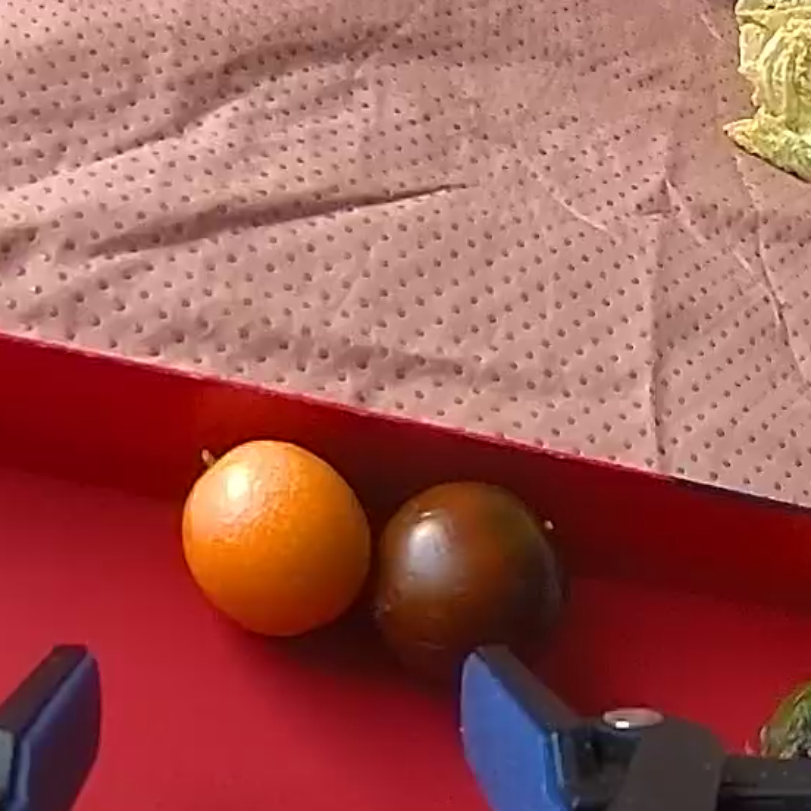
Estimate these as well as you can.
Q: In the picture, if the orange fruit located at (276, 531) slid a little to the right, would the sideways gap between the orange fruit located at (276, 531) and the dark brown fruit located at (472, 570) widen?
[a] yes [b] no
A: [b] no
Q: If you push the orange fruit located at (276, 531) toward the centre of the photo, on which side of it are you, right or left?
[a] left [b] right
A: [a] left
